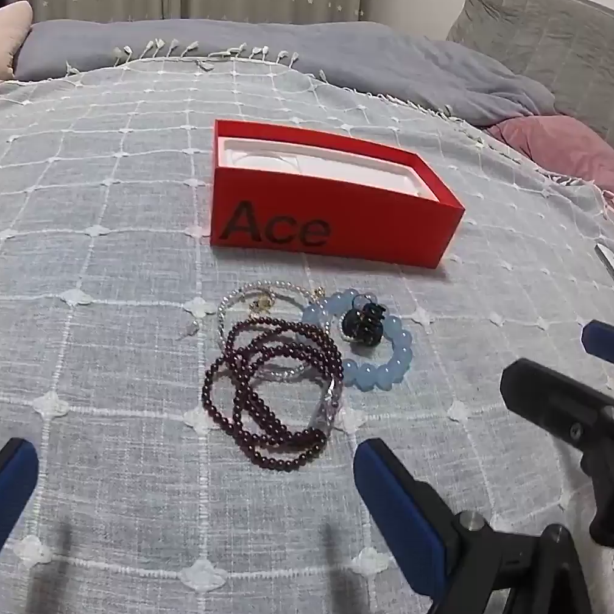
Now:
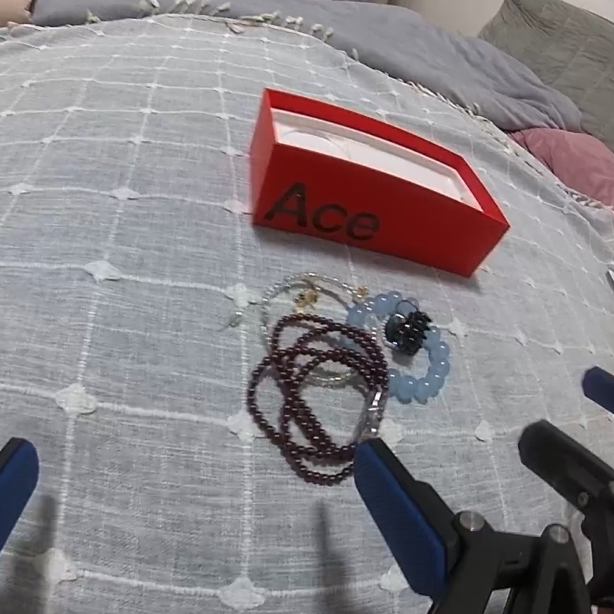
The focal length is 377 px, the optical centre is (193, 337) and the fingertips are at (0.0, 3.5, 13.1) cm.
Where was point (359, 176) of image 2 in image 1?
[305, 186]
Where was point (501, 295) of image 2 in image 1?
[473, 281]
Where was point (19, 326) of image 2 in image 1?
[4, 348]
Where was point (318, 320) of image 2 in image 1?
[271, 321]
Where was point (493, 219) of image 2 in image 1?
[448, 206]
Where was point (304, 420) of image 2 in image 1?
[258, 411]
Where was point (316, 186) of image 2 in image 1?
[261, 201]
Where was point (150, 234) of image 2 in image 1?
[118, 263]
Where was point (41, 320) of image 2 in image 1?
[22, 342]
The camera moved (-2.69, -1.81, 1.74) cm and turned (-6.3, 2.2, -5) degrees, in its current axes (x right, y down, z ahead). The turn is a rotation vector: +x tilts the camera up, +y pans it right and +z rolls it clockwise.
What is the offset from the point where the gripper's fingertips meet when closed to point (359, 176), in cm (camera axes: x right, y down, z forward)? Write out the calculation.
Same point in image 1: (305, 186)
Lens distortion: too large to triangulate
Estimated depth ≈ 17.8 cm
Right of the camera ≈ 9.1 cm
Down from the camera ≈ -8.8 cm
Offset = (right, down, depth) - fingertips = (9.1, -8.8, 17.8) - (0.0, 3.5, 13.1) = (9.1, -12.3, 4.7) cm
Would closing now pinch that exact spot? no
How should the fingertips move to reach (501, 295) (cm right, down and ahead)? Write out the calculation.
Same point in image 1: (473, 281)
Lens distortion: too large to triangulate
Estimated depth ≈ 22.1 cm
Right of the camera ≈ 24.3 cm
Down from the camera ≈ -3.3 cm
Offset = (right, down, depth) - fingertips = (24.3, -3.3, 22.1) - (0.0, 3.5, 13.1) = (24.3, -6.8, 9.0) cm
Would closing now pinch that exact spot? no
